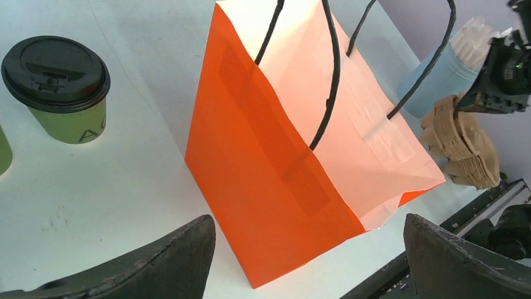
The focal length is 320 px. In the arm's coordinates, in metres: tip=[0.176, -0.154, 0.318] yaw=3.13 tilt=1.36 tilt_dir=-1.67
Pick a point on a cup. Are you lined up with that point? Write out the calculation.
Cup: pixel (1, 151)
Going straight down, the gripper lands at: (210, 296)
Offset right in the picture: about -0.237 m
Offset up in the picture: about 0.127 m
Picture right, in the arm's axes = (cos(yaw), sin(yaw)) = (cos(3.13), sin(3.13)) = (-1.000, 0.012)
Picture up, in the arm's axes = (-sin(yaw), cos(yaw)) = (-0.012, -1.000)
Move = offset right * picture right + offset up * picture up = -0.237 * (-1.000, 0.012) + 0.127 * (-0.012, -1.000) = (0.235, -0.130) m
New position = tip + move = (0.176, -0.154) + (0.235, -0.130) = (0.411, -0.284) m
Distance to move = sqrt(0.235^2 + (-0.130)^2) = 0.269 m
Lined up (within 0.02 m)? 0.269 >= 0.02, so no
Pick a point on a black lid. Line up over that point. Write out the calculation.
Black lid: pixel (54, 71)
Going straight down, the gripper lands at: (210, 296)
Offset right in the picture: about -0.197 m
Offset up in the picture: about 0.192 m
Picture right, in the arm's axes = (cos(yaw), sin(yaw)) = (cos(3.13), sin(3.13)) = (-1.000, 0.012)
Picture up, in the arm's axes = (-sin(yaw), cos(yaw)) = (-0.012, -1.000)
Move = offset right * picture right + offset up * picture up = -0.197 * (-1.000, 0.012) + 0.192 * (-0.012, -1.000) = (0.195, -0.194) m
New position = tip + move = (0.176, -0.154) + (0.195, -0.194) = (0.371, -0.348) m
Distance to move = sqrt(0.195^2 + (-0.194)^2) = 0.275 m
Lined up before the move (within 0.02 m)? 0.275 >= 0.02, so no
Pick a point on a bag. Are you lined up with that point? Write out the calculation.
Bag: pixel (295, 197)
Going straight down, the gripper lands at: (210, 296)
Offset right in the picture: about 0.029 m
Offset up in the picture: about 0.055 m
Picture right, in the arm's axes = (cos(yaw), sin(yaw)) = (cos(3.13), sin(3.13)) = (-1.000, 0.012)
Picture up, in the arm's axes = (-sin(yaw), cos(yaw)) = (-0.012, -1.000)
Move = offset right * picture right + offset up * picture up = 0.029 * (-1.000, 0.012) + 0.055 * (-0.012, -1.000) = (-0.030, -0.055) m
New position = tip + move = (0.176, -0.154) + (-0.030, -0.055) = (0.146, -0.209) m
Distance to move = sqrt((-0.030)^2 + (-0.055)^2) = 0.063 m
Lined up (within 0.02 m)? 0.063 >= 0.02, so no
